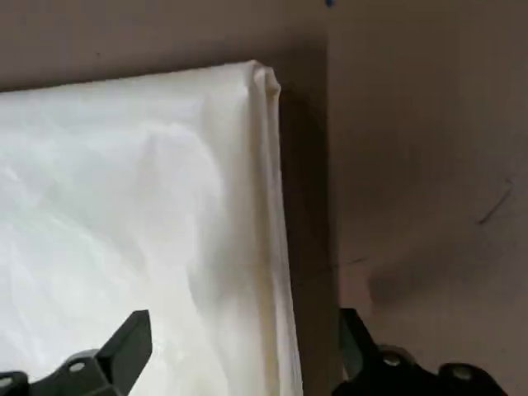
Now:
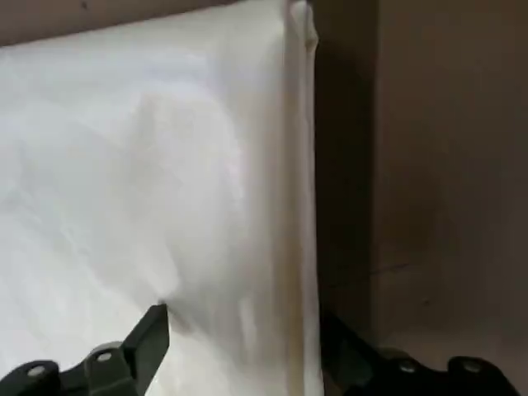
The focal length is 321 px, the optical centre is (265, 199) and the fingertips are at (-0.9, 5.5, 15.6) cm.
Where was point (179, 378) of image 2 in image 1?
[181, 351]
